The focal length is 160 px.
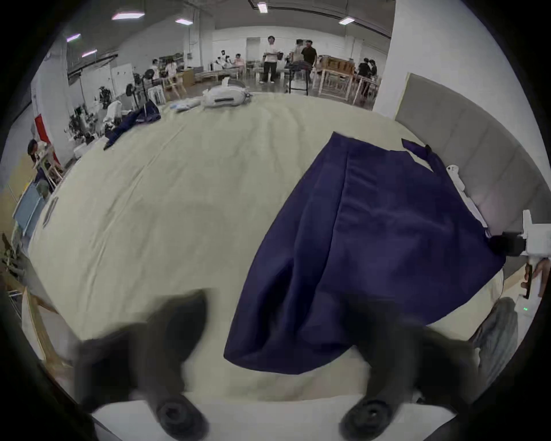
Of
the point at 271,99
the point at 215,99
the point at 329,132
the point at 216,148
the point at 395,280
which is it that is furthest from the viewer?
the point at 271,99

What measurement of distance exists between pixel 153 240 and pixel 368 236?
0.960ft

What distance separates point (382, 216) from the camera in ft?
0.694

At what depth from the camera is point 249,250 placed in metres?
0.189

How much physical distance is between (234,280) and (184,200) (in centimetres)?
15.0

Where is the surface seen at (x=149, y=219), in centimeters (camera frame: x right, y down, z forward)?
(-19.3, -0.2, 20.2)

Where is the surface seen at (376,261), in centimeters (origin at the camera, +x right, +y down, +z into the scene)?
(12.3, 5.0, 17.2)

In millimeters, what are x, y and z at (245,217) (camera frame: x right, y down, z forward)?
(-41, -5, 216)

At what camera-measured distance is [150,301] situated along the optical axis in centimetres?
13.7

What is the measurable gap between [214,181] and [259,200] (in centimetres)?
8.7

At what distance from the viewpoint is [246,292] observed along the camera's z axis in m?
0.147

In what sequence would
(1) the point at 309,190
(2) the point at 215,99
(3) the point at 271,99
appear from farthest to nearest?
1. (3) the point at 271,99
2. (2) the point at 215,99
3. (1) the point at 309,190

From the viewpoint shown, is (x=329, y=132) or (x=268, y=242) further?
(x=329, y=132)

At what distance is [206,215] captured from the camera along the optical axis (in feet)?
0.700

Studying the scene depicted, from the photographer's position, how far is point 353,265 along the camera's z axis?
0.169 metres

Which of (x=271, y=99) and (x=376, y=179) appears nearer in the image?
(x=376, y=179)

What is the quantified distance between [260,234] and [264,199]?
2.29 inches

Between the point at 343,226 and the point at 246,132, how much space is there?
323 mm

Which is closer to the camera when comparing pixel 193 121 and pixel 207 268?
pixel 207 268

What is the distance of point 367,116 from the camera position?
628 millimetres

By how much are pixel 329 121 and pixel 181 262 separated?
570 mm

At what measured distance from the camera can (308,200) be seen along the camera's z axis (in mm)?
223

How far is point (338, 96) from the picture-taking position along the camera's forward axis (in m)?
3.197
